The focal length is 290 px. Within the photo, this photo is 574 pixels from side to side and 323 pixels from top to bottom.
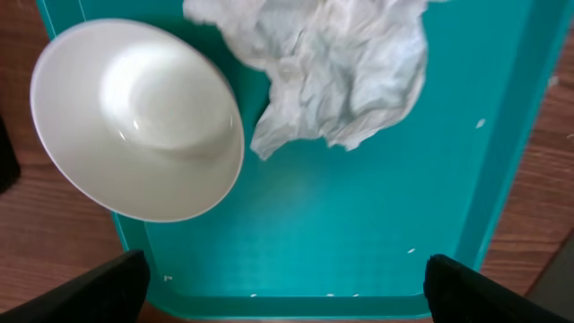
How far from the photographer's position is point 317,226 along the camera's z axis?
24.7cm

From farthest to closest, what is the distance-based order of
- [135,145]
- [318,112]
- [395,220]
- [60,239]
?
[60,239]
[395,220]
[135,145]
[318,112]

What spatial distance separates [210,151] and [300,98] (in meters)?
0.076

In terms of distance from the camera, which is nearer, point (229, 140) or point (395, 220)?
point (229, 140)

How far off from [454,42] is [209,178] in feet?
0.593

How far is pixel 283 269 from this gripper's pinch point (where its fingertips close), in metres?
0.188

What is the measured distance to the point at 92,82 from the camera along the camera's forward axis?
17.7 centimetres

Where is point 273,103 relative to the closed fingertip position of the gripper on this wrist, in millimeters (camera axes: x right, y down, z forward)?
(-8, -71, 90)

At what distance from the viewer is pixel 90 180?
7.28 inches

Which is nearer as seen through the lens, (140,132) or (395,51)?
(395,51)

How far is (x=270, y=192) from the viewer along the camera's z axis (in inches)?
9.19

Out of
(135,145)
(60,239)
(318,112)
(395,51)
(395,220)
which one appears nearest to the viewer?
(395,51)

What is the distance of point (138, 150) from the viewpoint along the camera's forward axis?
0.682 ft

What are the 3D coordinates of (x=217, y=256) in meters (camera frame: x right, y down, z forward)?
(-0.065, 0.086, 0.266)

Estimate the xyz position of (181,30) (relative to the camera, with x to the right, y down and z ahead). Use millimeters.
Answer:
(-67, -82, 181)

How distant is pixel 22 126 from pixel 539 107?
0.373 meters

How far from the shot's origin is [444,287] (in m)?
0.085

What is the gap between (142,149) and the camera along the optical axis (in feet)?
0.685

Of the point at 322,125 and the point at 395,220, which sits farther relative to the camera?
the point at 395,220

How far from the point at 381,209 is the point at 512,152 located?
0.099 m

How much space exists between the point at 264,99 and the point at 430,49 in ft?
0.366

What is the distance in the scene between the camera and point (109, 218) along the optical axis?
253mm

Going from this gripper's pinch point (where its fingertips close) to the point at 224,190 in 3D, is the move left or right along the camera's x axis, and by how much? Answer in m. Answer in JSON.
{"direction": "left", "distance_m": 0.038}

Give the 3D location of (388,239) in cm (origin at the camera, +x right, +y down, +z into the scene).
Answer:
(8.7, 6.6, 25.2)

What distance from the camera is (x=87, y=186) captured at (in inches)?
7.21

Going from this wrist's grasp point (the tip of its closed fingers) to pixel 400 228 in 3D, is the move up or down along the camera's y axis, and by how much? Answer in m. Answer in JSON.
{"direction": "down", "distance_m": 0.022}

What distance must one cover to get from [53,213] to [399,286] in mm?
321
